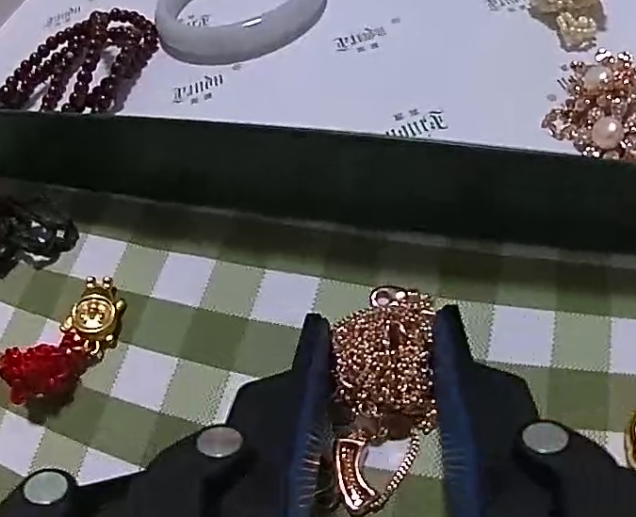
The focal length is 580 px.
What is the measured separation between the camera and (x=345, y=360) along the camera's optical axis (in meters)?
0.12

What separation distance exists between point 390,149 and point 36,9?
0.23 m

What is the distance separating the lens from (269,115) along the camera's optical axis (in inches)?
7.01

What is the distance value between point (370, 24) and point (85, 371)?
0.492ft

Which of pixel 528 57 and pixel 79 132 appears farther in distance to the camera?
pixel 528 57

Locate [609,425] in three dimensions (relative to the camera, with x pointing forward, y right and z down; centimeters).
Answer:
(11.2, 6.2, 3.8)

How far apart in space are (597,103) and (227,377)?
12.5 cm

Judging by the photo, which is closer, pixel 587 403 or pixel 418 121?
pixel 587 403

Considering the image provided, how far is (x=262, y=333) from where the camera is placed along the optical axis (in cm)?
13.9

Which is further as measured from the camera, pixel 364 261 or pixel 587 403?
pixel 364 261

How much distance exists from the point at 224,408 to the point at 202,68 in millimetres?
124

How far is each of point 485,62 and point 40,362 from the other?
6.32 inches

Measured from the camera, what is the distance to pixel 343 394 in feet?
0.40

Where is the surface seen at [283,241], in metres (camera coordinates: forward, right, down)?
(0.152, -0.009, -0.004)

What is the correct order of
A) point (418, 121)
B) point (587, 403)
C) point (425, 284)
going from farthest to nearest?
point (418, 121)
point (425, 284)
point (587, 403)

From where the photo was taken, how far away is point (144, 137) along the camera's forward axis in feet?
0.46

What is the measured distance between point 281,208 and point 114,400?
0.218 ft

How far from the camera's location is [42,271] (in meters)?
0.16

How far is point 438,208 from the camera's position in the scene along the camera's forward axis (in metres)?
0.14

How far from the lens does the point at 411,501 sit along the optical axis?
112mm

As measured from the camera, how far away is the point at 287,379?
0.321ft

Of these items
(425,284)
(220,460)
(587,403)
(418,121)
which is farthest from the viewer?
(418,121)

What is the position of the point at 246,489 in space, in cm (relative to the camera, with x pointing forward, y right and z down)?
(7.6, -1.0, 3.2)
